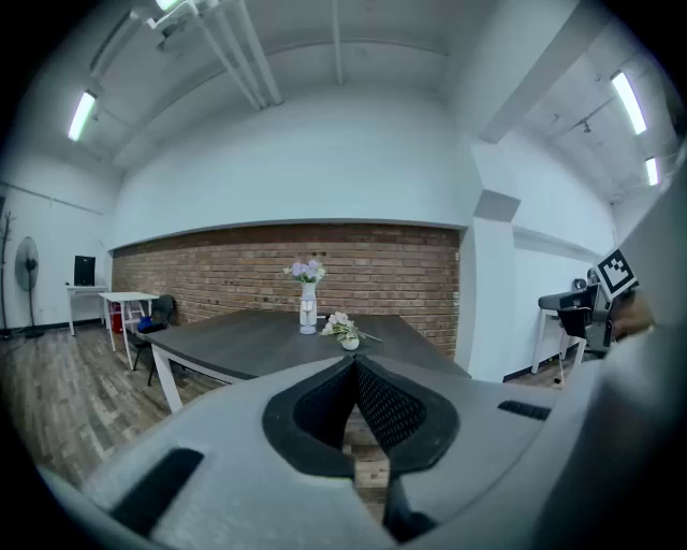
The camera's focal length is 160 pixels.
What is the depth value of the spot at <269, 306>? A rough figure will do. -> It's 115 centimeters away.
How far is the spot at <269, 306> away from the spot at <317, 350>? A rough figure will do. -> That's roughly 79 centimeters.
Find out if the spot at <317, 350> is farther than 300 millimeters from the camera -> yes
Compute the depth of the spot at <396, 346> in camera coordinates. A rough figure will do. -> About 59 centimeters.
